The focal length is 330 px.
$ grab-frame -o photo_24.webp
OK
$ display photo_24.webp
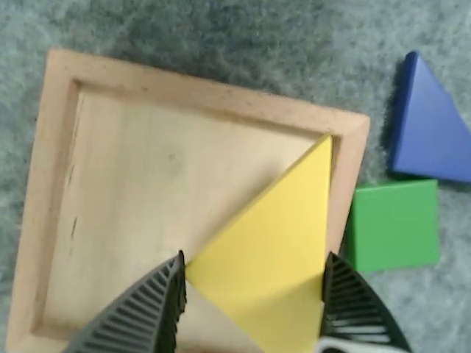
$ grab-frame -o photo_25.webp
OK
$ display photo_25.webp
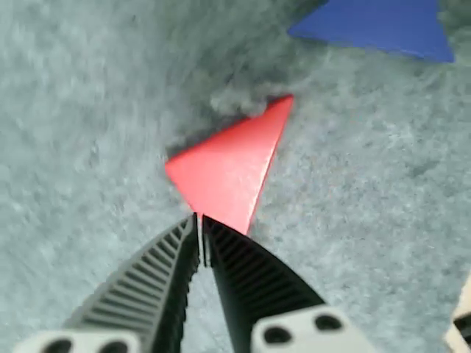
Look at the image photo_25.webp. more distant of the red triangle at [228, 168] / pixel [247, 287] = the red triangle at [228, 168]
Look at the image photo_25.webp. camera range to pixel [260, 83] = 15.0 centimetres
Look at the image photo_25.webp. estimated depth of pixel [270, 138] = 15.7 centimetres
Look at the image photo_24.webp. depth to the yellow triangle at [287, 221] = 10.3 centimetres
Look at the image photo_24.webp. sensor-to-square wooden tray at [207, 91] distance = 12.5 centimetres
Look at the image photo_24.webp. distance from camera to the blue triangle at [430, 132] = 13.2 centimetres
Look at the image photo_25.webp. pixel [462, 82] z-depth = 14.2 centimetres
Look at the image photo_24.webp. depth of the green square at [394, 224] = 14.1 centimetres
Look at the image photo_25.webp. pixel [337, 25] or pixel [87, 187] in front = pixel [337, 25]
